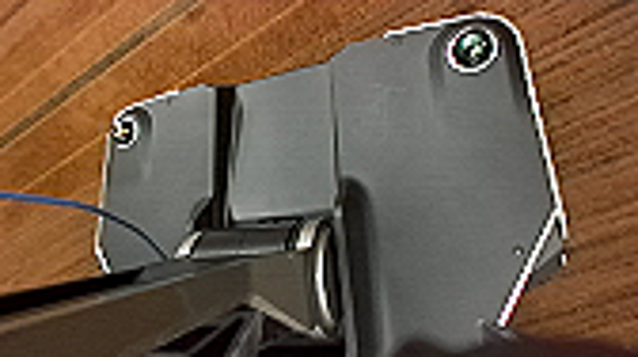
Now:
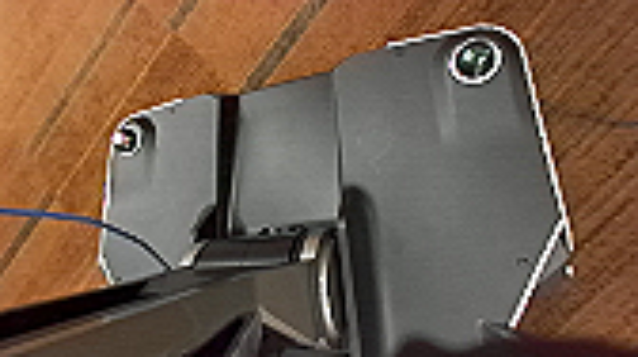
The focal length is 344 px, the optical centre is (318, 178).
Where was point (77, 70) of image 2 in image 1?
out of view
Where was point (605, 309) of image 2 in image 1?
out of view
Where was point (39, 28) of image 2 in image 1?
out of view
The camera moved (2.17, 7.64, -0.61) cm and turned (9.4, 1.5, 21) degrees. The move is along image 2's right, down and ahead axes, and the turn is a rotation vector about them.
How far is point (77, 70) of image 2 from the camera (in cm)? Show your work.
Match in image 1: out of view, so can't triangulate
Depth by eye ≈ 101.9 cm
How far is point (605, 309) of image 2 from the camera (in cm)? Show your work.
Match in image 1: out of view, so can't triangulate
Depth by eye ≈ 55.5 cm
